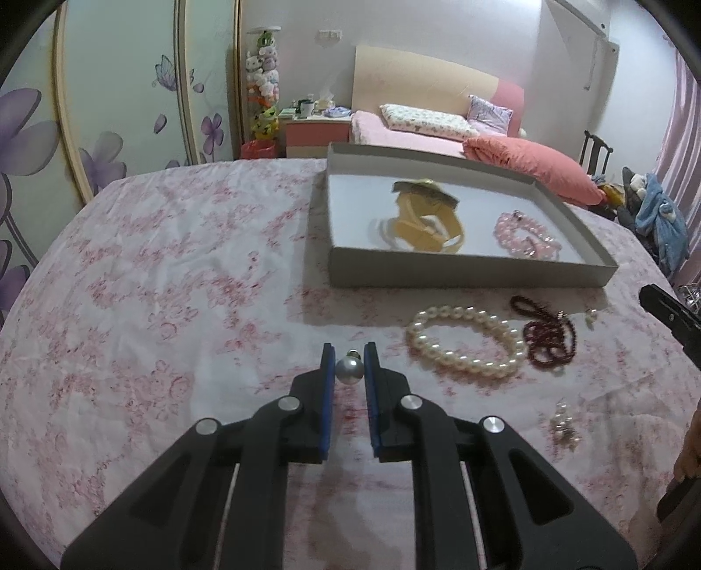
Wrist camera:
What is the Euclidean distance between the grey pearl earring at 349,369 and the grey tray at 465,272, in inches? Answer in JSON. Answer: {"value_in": 4.3}
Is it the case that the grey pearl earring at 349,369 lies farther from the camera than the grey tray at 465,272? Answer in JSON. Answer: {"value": false}
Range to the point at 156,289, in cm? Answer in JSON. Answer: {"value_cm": 16.6}
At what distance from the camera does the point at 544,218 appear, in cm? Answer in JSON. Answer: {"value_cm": 29.8}
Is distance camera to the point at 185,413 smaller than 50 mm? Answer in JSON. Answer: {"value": false}
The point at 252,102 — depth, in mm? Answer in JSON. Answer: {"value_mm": 1537}
